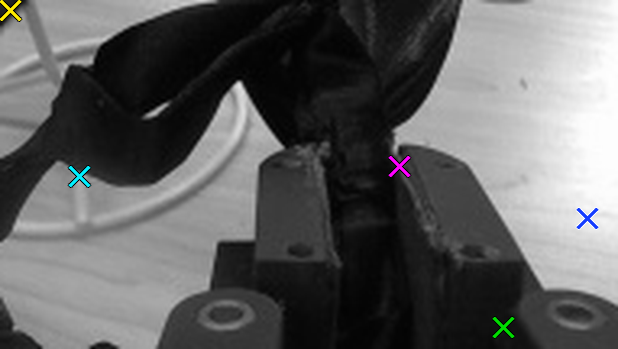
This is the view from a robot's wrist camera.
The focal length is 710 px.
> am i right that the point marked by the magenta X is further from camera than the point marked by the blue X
No.
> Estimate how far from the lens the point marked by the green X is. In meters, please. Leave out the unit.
0.075
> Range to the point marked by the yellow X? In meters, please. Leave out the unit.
0.178
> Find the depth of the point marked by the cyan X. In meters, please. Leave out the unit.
0.264
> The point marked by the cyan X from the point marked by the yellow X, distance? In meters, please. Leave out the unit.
0.096
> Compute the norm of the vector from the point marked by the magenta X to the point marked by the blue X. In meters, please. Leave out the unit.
0.182
